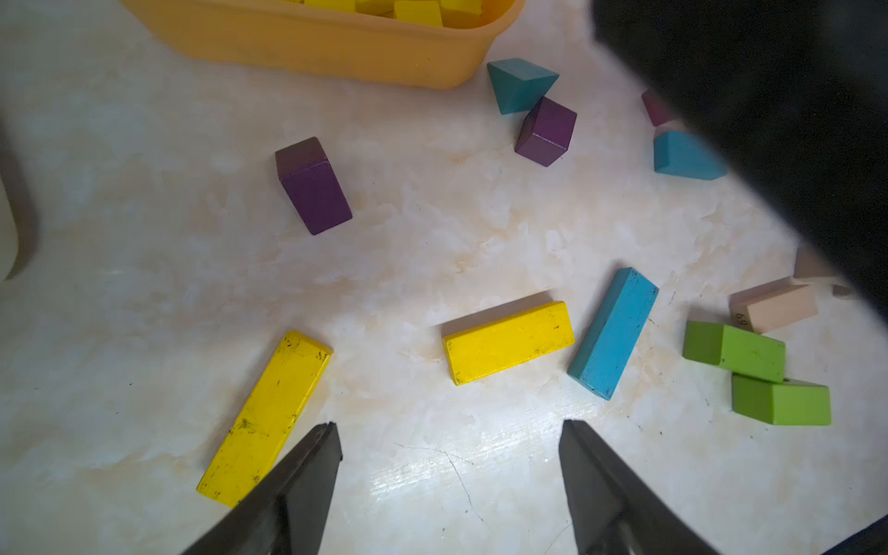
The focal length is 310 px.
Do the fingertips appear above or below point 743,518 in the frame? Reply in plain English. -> In the frame, the fingertips are above point 743,518.
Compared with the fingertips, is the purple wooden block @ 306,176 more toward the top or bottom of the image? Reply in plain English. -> The purple wooden block @ 306,176 is nearer the top of the image than the fingertips.
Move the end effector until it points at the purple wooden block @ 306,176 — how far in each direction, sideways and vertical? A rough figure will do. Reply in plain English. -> Shift 83 millimetres to the left and 50 millimetres up.
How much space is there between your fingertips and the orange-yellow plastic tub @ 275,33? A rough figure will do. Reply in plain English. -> Close to 208 millimetres.
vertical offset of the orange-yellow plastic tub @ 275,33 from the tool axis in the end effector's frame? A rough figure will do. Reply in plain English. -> In the gripper's own frame, the vertical correction needed to align with the orange-yellow plastic tub @ 275,33 is 118 millimetres up.
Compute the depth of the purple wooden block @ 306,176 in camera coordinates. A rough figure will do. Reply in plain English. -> The depth is 182 millimetres.
